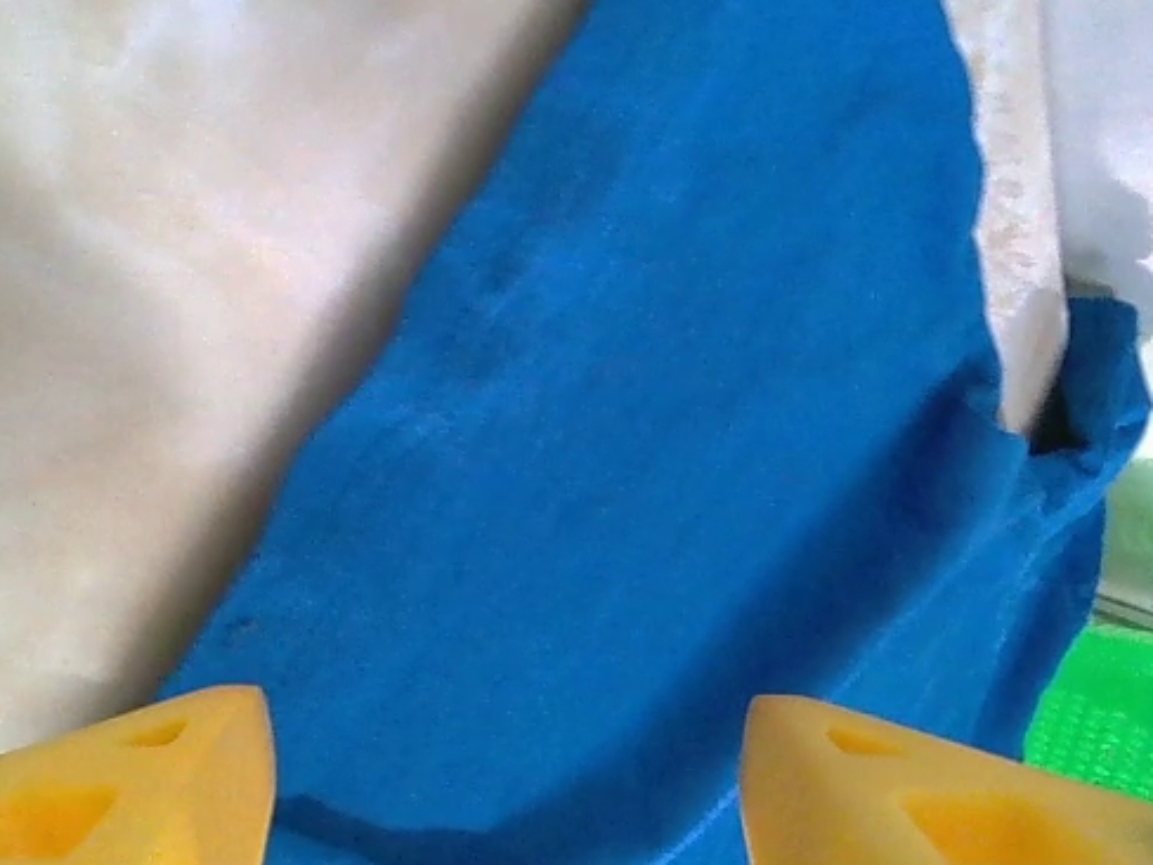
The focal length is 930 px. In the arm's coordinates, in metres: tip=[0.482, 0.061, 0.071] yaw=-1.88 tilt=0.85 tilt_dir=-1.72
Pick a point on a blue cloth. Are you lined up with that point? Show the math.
Blue cloth: pixel (669, 462)
Going straight down, the gripper lands at: (239, 577)
Gap right in the image ≈ 0.105 m
Gap up in the image ≈ -0.016 m, ignoring height (the point only appears above the landing spot because of the viewpoint)
Image right, in the arm's axes = (cos(yaw), sin(yaw)) = (cos(-1.88), sin(-1.88)) = (-0.304, -0.953)
Image up, in the arm's axes = (-sin(yaw), cos(yaw)) = (0.953, -0.304)
Move = gap right × image right + gap up × image up = 0.105 × (-0.304, -0.953) + (-0.016) × (0.953, -0.304) = (-0.047, -0.095) m
Target = tip + move = (0.482, 0.061) + (-0.047, -0.095) = (0.435, -0.034) m
Length of the move = √((-0.047)² + (-0.095)²) = 0.106 m
Lined up (within 0.02 m)? 0.106 ≥ 0.02, so no
